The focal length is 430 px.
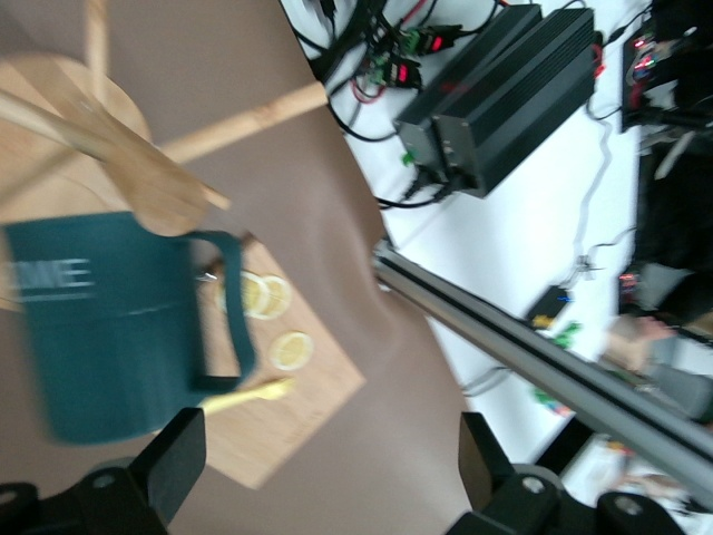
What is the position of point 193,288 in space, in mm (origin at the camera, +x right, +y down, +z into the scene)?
(-72, 7, 187)

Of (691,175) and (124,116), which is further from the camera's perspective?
(691,175)

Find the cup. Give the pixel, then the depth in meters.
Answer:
(106,329), 0.163 meters

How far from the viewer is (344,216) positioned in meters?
0.563

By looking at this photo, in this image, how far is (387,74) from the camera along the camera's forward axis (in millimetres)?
507

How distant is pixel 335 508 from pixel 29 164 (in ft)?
2.508

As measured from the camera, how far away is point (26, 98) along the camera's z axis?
32.8 centimetres

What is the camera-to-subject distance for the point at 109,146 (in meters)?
0.163

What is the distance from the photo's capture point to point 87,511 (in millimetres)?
94

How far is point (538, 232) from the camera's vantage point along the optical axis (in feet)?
2.970

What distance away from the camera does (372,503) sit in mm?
906

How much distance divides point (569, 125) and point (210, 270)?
28.24 inches

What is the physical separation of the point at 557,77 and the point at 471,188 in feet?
0.574

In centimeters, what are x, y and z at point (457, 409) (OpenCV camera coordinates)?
(21.8, 30.7, 96.4)

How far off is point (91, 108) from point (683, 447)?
1.597ft

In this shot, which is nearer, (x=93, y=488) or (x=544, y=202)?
(x=93, y=488)

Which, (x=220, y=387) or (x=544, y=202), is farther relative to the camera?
(x=544, y=202)

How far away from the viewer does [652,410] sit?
0.369m
